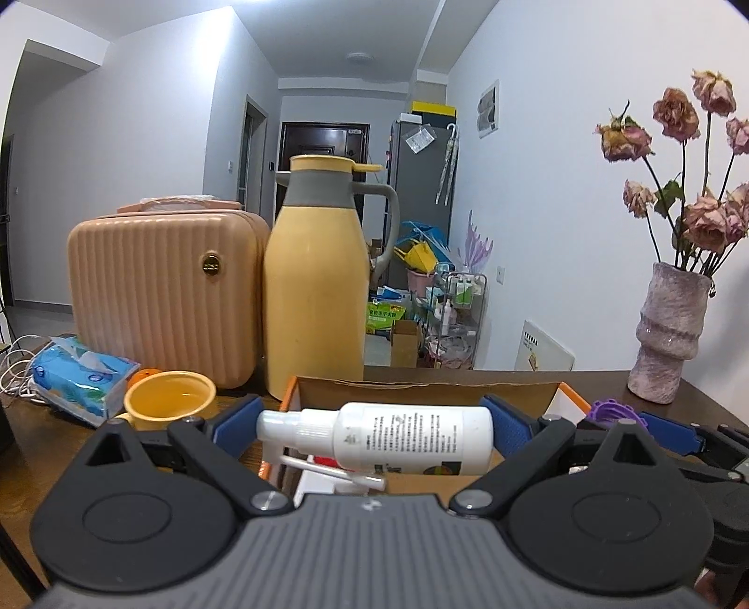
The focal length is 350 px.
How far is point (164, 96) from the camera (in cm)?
203.7
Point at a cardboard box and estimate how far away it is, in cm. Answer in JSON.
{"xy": [539, 398], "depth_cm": 39.6}
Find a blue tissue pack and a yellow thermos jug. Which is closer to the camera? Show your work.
Blue tissue pack: pixel (82, 381), depth ≈ 29.6 cm
Yellow thermos jug: pixel (318, 269), depth ≈ 39.9 cm
Comparison: 29.6 < 39.9
Closer to the camera: blue tissue pack
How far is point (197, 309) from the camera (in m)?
0.40
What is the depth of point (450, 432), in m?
0.12
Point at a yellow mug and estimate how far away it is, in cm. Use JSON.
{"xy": [162, 398], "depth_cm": 32.1}
